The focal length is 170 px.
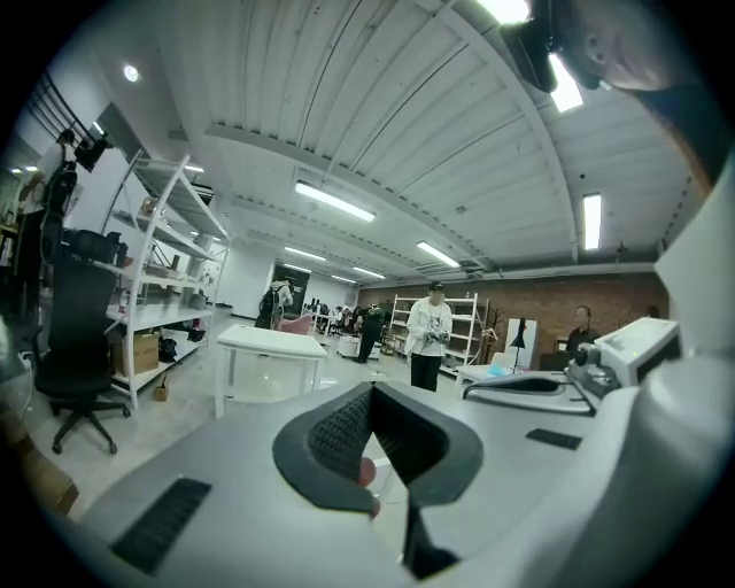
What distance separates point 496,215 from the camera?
2.173 m

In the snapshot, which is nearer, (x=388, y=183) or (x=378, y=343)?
(x=388, y=183)

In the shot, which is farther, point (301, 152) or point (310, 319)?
point (310, 319)

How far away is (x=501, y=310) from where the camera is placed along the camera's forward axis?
335.1 cm

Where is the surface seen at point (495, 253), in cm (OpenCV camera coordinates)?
(274.3, -90.4, 321.1)

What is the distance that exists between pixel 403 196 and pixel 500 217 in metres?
1.560

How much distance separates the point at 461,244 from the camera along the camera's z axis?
3102mm

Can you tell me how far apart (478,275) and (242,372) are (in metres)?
4.988

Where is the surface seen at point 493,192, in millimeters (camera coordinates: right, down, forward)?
(1637, -1355, 1792)

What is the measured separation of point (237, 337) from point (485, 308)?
453.9 cm

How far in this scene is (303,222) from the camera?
363.2 centimetres

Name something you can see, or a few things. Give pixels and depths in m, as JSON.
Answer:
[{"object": "white table", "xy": [269, 343], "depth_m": 1.183}]

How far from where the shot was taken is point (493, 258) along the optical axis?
3.484m

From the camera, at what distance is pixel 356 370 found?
3.234 m

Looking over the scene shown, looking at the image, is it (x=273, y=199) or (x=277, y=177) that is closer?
(x=277, y=177)

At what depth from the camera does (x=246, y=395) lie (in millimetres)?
1491

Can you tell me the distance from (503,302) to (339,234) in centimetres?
415.7

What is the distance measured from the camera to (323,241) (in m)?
4.818
